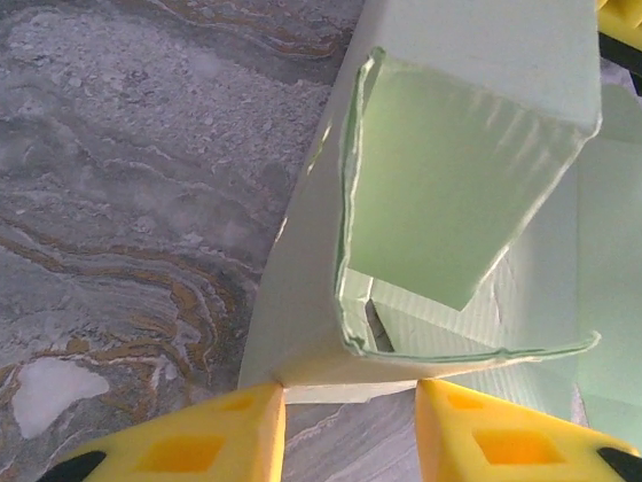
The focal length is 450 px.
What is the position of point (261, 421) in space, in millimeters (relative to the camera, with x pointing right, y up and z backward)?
(-10, -29, -74)

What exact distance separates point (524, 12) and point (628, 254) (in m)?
0.203

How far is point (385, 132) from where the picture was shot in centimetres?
7.4

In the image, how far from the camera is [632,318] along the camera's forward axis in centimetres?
21.2

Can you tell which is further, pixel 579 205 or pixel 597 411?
pixel 579 205

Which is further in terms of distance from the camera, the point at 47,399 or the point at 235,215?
the point at 235,215

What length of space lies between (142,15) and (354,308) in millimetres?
141

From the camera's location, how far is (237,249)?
15.6 centimetres

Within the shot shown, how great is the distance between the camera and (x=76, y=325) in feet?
0.427

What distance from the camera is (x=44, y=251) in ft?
0.441

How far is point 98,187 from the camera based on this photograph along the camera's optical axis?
0.147 meters

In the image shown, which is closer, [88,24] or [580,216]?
[88,24]

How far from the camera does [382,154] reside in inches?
3.01

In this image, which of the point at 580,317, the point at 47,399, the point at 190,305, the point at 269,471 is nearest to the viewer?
the point at 269,471

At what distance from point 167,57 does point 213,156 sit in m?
0.046

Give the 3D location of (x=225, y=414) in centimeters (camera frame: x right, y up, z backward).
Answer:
(-1.6, -2.9, -7.6)

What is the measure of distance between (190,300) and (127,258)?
0.076 ft

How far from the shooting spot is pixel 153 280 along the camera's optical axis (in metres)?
0.142

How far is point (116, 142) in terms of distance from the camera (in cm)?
15.5

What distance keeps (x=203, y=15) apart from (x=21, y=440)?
0.541 feet

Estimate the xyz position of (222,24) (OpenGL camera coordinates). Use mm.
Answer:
(-42, 92, -192)

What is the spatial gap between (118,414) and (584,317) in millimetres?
194

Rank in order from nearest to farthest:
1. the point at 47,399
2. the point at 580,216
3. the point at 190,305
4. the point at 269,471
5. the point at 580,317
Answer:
the point at 269,471 < the point at 47,399 < the point at 190,305 < the point at 580,317 < the point at 580,216
